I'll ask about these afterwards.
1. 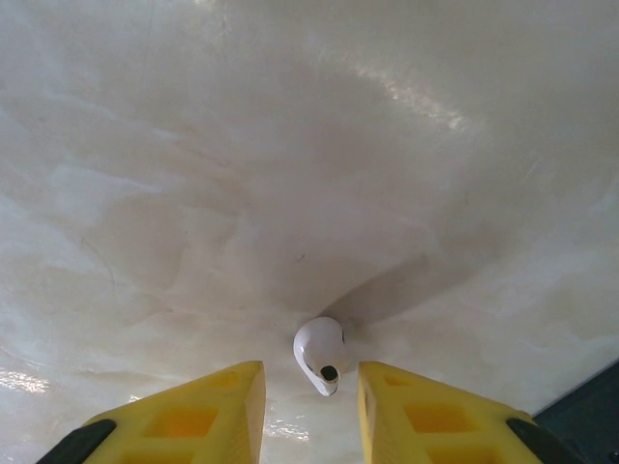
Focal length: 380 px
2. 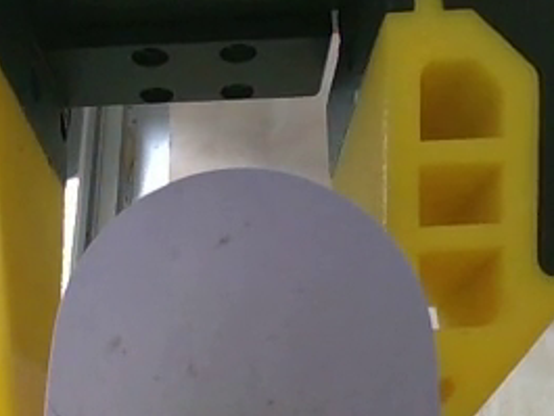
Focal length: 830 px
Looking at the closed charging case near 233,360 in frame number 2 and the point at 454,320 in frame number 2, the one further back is the point at 454,320 in frame number 2.
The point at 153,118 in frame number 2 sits 410 millimetres from the camera.
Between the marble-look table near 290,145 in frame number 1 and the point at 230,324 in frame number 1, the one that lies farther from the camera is the point at 230,324 in frame number 1.
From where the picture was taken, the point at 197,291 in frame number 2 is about 81 millimetres away.
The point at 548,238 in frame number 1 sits 93 millimetres from the camera.
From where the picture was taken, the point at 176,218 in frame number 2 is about 84 millimetres away.
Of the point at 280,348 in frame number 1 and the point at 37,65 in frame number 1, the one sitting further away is the point at 280,348 in frame number 1.
